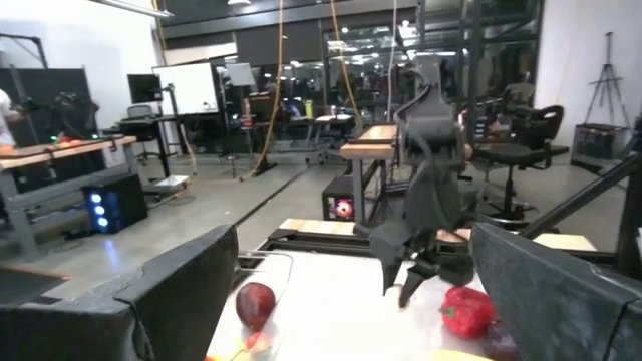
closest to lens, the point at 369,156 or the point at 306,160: the point at 369,156
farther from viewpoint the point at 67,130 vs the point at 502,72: the point at 502,72
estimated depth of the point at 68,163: 9 feet
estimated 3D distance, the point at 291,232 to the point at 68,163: 10 feet
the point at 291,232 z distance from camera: 3 feet
